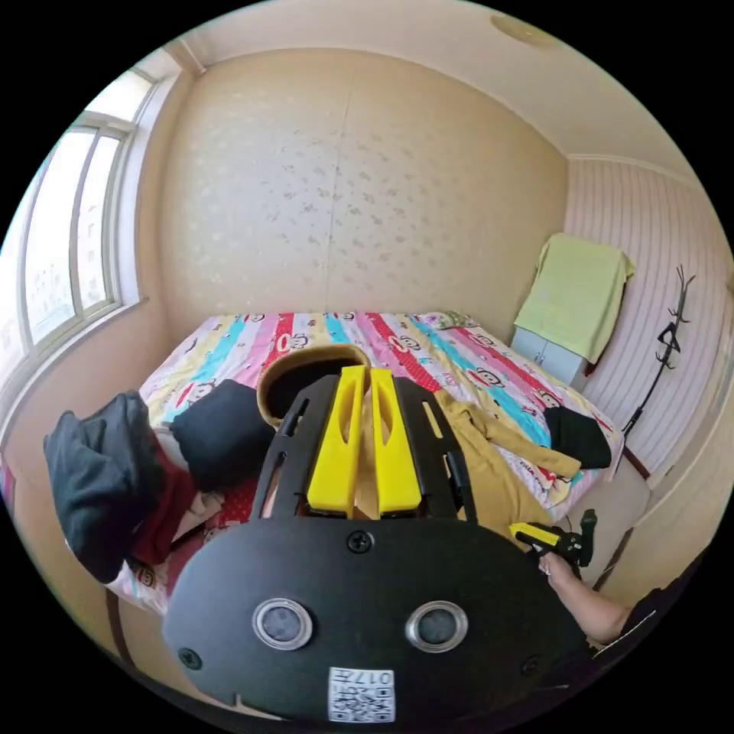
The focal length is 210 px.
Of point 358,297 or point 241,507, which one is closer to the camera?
point 241,507

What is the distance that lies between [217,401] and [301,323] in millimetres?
967

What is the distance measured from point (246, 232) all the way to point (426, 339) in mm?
1433

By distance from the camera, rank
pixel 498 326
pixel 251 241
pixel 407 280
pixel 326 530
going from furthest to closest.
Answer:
pixel 498 326 > pixel 407 280 > pixel 251 241 > pixel 326 530

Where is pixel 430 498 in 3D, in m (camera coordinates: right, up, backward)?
(0.019, -0.040, -0.061)

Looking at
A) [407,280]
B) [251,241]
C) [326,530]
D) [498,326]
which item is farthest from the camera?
[498,326]

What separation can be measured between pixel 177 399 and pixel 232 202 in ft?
4.347

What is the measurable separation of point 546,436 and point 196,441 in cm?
111.3

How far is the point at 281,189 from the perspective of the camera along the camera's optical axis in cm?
104.8

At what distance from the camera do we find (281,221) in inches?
46.08

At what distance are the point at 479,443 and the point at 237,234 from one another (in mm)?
1799

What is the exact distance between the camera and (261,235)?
1184 millimetres

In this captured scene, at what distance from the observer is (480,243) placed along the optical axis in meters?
1.530

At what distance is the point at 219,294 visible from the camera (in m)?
1.305

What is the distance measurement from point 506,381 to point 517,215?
67.63 inches

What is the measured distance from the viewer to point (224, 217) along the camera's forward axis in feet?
3.388

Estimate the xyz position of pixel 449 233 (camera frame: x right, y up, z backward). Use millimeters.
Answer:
(631, 1122, -1449)

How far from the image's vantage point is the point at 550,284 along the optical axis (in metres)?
1.643

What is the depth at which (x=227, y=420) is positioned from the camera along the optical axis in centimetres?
42.3

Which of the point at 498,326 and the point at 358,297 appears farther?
the point at 498,326

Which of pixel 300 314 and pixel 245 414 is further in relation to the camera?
pixel 300 314

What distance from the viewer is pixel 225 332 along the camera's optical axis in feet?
3.829

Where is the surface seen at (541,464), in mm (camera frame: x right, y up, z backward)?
(557, -295, -530)
